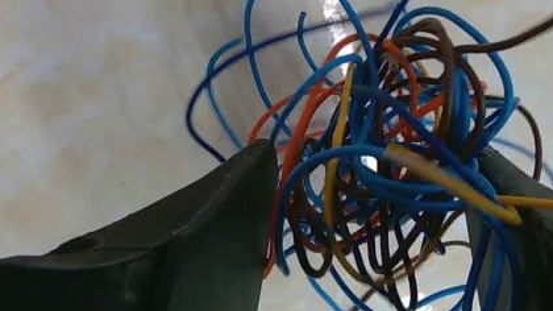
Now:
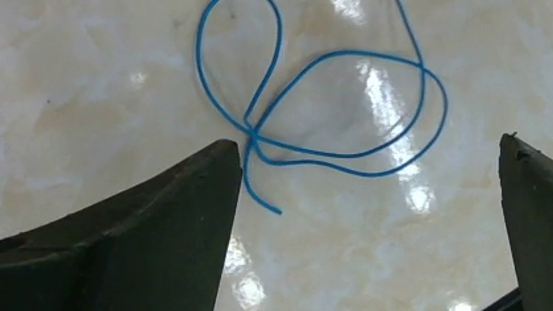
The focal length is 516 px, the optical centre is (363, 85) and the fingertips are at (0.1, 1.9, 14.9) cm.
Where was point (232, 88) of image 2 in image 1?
[221, 83]
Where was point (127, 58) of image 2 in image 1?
[88, 28]
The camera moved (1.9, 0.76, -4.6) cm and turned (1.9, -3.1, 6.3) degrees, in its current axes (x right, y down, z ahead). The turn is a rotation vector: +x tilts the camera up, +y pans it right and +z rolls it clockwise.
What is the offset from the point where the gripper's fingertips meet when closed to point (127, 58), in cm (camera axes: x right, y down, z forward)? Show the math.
Same point in image 1: (88, 28)
Lens distortion: small
With the camera's turn undone = (88, 28) rotated by (-1.9, 3.1, -6.3) degrees = (120, 75)
Disparity in y = 75 − 58 = 17 px
Pixels from centre = 75 − 85 = -10 px
Depth = (focal length × move down − pixels from centre × move ahead) / disparity = (516 × 0.76 − (-10) × (-4.6)) / 17 = (392.16 − 46) / 17 = 346.16 / 17 = 20.4 cm
Right of the camera = (x − centre x) × depth / focal length = (127 − 363) × 20.4 / 516 = -9.3 cm
Down from the camera = (y − centre y) × depth / focal length = (58 − 85) × 20.4 / 516 = -1.1 cm
Offset = (right, down, depth) − fingertips = (-9.3, -1.1, 20.4) − (0.1, 1.9, 14.9) = (-9.4, -3.0, 5.5) cm
Between the fingers? no
